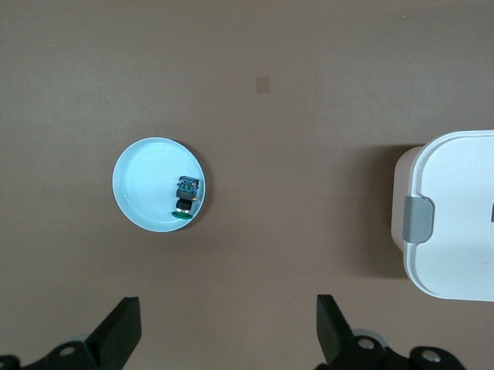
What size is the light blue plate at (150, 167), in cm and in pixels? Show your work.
Physical size ≈ 18.3 cm
Opposite edges: (159, 138), (159, 231)
Apparent size = 231 − 138 = 93 px
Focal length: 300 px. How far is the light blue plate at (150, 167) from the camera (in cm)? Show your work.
Distance = focal length × physical size ÷ apparent size = 300 × 18.3 ÷ 93 = 59.0 cm
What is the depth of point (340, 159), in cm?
55.3
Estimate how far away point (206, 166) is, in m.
0.578
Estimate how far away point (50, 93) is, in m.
0.584
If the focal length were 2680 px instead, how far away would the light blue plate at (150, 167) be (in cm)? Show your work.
Distance = focal length × physical size ÷ apparent size = 2680 × 18.3 ÷ 93 = 527.4 cm
